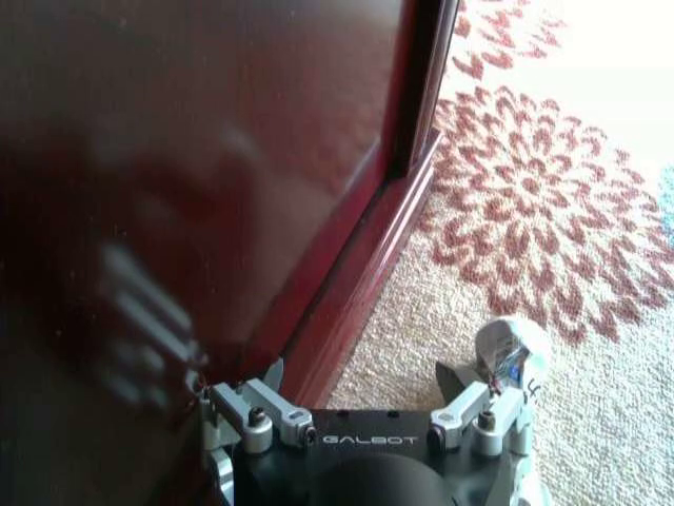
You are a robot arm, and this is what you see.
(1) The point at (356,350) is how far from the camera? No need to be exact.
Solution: 11 in, roughly.
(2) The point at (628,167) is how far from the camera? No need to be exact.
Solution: 16 in, roughly.
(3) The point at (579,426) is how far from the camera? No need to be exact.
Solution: 11 in, roughly.
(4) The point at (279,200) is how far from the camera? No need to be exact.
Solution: 7 in, roughly.
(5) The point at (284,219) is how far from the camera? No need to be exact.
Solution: 7 in, roughly.
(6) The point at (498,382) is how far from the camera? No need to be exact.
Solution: 10 in, roughly.
